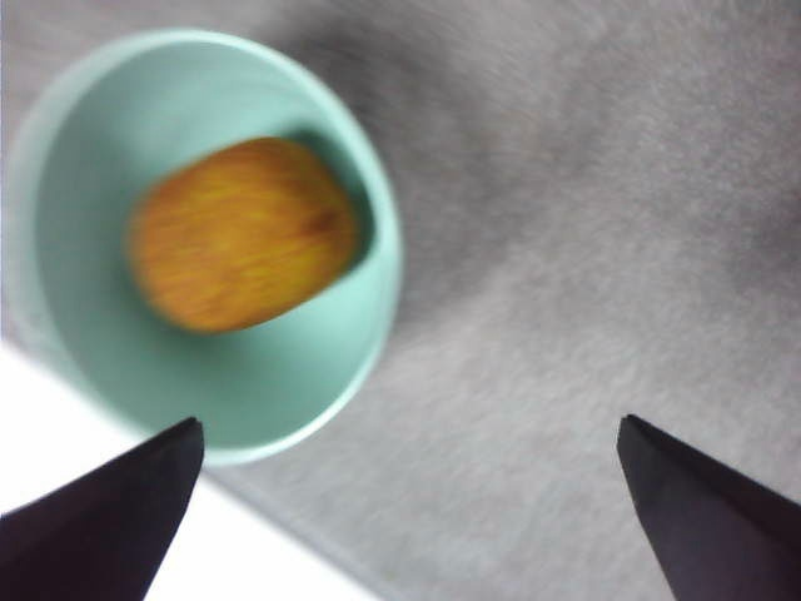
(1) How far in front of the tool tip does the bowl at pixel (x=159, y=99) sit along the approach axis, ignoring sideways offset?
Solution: 80 millimetres
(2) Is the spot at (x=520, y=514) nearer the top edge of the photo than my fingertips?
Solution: no
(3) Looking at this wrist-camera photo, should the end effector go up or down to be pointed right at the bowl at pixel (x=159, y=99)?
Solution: up
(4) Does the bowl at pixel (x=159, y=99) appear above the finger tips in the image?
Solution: yes
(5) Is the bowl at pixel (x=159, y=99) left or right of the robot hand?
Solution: left
